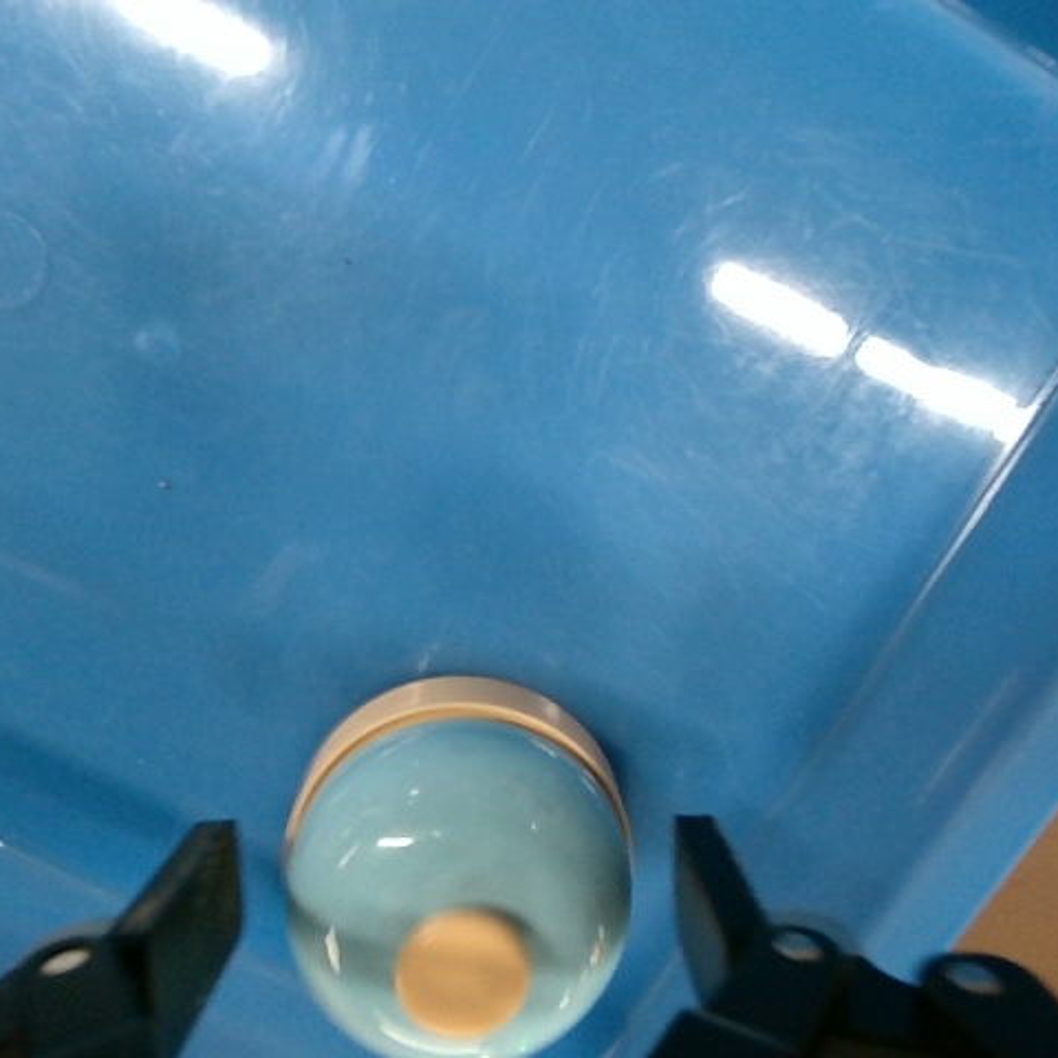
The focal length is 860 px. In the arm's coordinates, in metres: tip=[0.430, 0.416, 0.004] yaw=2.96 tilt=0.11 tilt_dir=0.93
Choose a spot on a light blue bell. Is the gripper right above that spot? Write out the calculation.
Light blue bell: at (457, 884)
Going straight down, the gripper lands at: (455, 842)
Error right in the picture: about 0.005 m
Error up in the picture: about 0.013 m (as if seen from straight overhead; perspective puts the point's pixel below the landing spot)
Picture right, in the arm's axes = (cos(yaw), sin(yaw)) = (cos(2.96), sin(2.96)) = (-0.984, 0.181)
Picture up, in the arm's axes = (-sin(yaw), cos(yaw)) = (-0.181, -0.984)
Move = error right * picture right + error up * picture up = 0.005 * (-0.984, 0.181) + 0.013 * (-0.181, -0.984) = (-0.007, -0.012) m
Target = tip + move = (0.430, 0.416) + (-0.007, -0.012) = (0.423, 0.404) m
Length of the move = sqrt((-0.007)^2 + (-0.012)^2) = 0.014 m
Lined up (within 0.02 m)? 0.014 < 0.02, so yes
